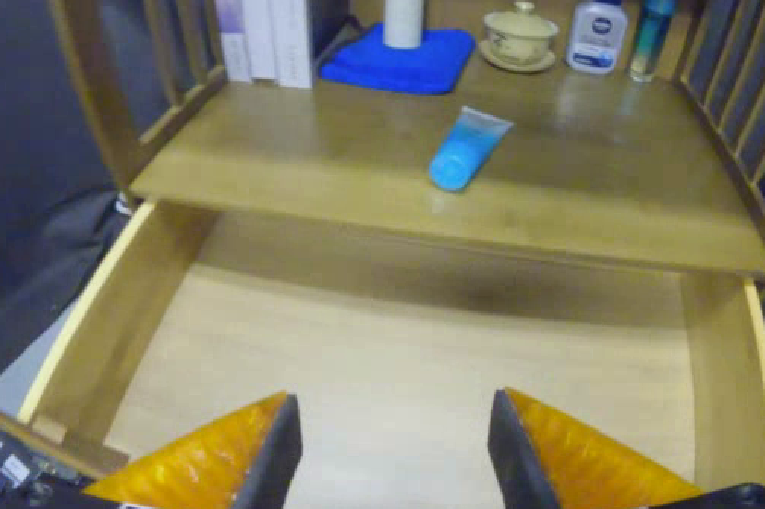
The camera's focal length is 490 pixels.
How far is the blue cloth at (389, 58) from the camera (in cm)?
53.1
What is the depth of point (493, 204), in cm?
36.1
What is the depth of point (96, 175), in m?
1.20
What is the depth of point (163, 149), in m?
0.40
